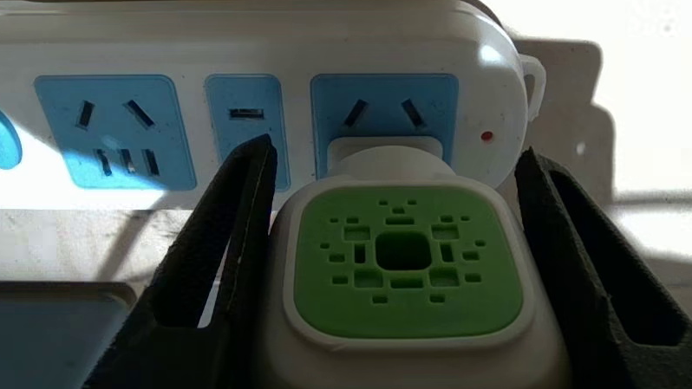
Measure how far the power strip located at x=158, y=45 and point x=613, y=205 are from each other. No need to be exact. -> Estimated: 17 centimeters.
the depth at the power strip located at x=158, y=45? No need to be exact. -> Looks like 14 centimeters.
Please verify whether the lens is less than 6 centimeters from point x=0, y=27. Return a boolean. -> false
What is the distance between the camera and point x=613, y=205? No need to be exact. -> I'd say 21 centimeters.
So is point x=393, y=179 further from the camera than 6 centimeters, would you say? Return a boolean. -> true
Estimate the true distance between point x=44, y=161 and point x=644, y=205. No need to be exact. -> I'd say 21 centimeters.
